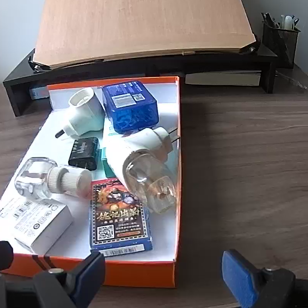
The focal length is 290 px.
Tell me how far into the scene the black monitor riser at column 143, row 68 sits, measured from the camera. About 460 mm from the camera.
The white plug at column 82, row 112 is how far from the camera? Roughly 380 mm.
The card deck at column 118, row 218 to the white carton at column 38, row 221, how far? ~81 mm
Please work out how wide the card deck at column 118, row 218 is. Somewhere near 54 mm.
